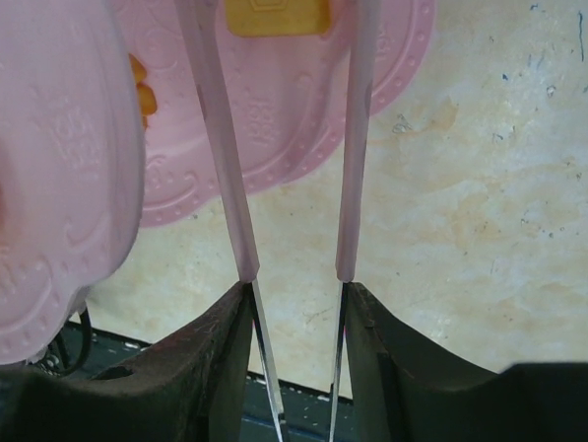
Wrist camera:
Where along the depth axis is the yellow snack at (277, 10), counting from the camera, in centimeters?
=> 14.0 cm
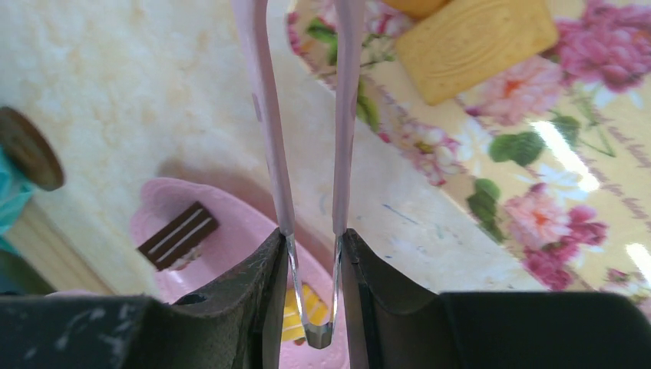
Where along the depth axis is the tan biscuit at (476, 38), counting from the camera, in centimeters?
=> 13.6 cm
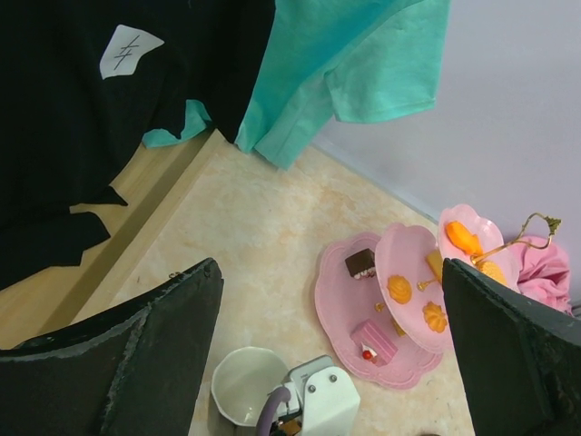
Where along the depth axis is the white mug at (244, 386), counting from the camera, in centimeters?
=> 45.2 cm
